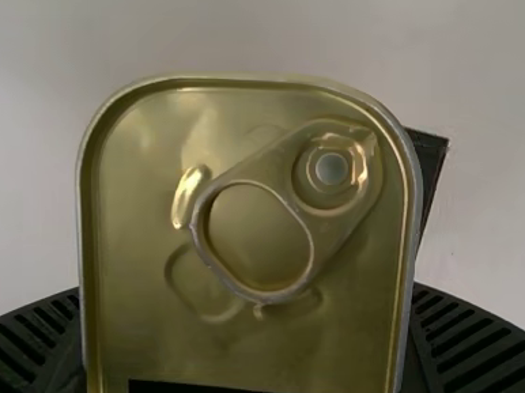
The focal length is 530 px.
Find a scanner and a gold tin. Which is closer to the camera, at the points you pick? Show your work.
Scanner: pixel (433, 174), depth: about 21.9 cm
Gold tin: pixel (245, 352), depth: about 9.6 cm
Depths: 9.6 < 21.9
Closer to the camera: gold tin
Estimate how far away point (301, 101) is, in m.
0.089
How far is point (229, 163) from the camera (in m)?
0.091
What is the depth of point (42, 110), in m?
0.208
